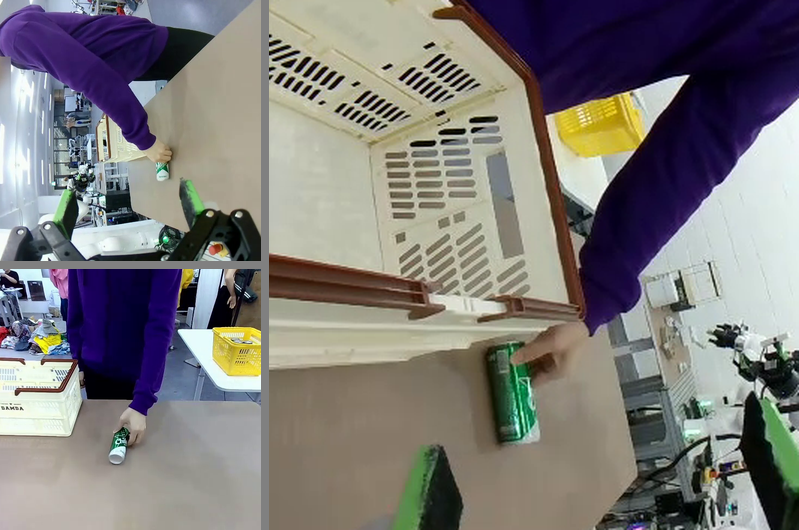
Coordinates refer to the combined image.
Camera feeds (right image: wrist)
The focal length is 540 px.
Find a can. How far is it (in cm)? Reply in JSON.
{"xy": [510, 391], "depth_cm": 69.0}
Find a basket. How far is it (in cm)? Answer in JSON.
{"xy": [290, 180], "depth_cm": 43.4}
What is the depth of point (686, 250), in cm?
442.5
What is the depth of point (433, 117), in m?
0.541
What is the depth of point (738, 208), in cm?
421.5
